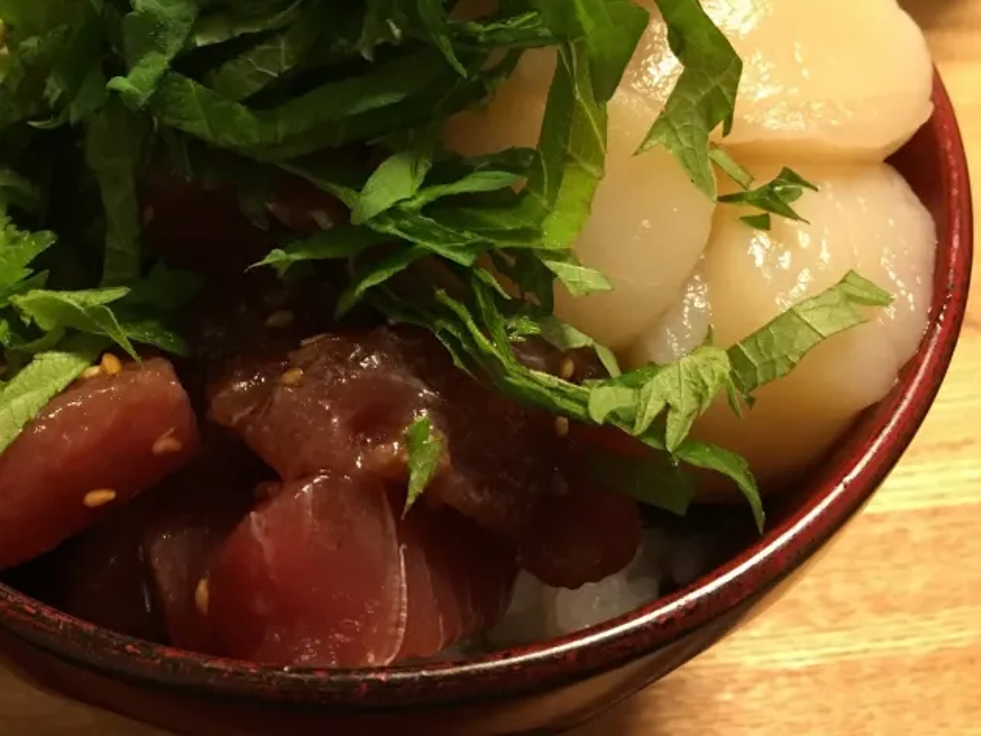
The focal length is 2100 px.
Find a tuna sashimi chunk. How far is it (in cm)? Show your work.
Pixel: (471, 418)
Edge pixels: (234, 359), (637, 527)
Span in pixels = sqrt((637 - 234)**2 + (527 - 359)**2) = 437 px
Real span ~ 4.8 cm
Depth = focal length * real span / span in pixels = 2100 * 4.8 / 437 = 23.1 cm
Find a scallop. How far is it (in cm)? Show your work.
Pixel: (623, 208)
Edge pixels: (523, 58), (669, 301)
Span in pixels = sqrt((669 - 523)**2 + (301 - 58)**2) = 283 px
Real span ~ 3.3 cm
Depth = focal length * real span / span in pixels = 2100 * 3.3 / 283 = 24.5 cm
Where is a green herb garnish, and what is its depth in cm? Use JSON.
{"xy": [421, 457], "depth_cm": 22.4}
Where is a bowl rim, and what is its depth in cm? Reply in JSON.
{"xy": [351, 682], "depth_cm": 21.4}
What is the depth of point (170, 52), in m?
0.239
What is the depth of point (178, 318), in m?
0.247
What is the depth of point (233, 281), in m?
0.249
